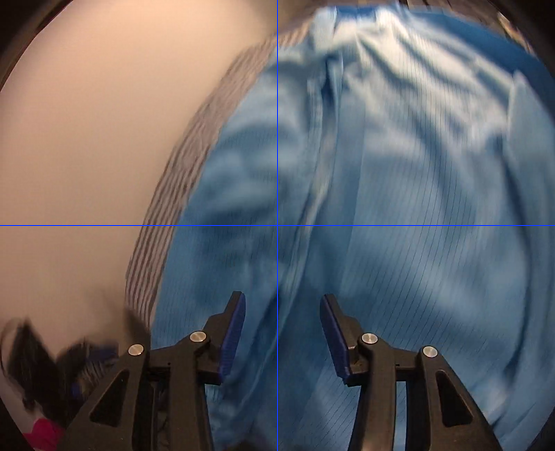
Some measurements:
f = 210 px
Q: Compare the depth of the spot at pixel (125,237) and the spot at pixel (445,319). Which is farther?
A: The spot at pixel (125,237)
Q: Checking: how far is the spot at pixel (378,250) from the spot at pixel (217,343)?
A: 12.4 cm
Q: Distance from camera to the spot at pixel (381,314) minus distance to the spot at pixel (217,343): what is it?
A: 6.5 cm
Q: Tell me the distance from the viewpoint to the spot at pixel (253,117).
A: 23.3 cm
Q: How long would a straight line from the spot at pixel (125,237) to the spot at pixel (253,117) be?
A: 38.0 cm
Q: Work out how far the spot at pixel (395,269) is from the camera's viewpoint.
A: 13.5 cm
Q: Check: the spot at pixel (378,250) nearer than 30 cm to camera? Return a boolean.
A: True
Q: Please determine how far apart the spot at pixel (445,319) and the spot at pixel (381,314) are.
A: 5.1 cm
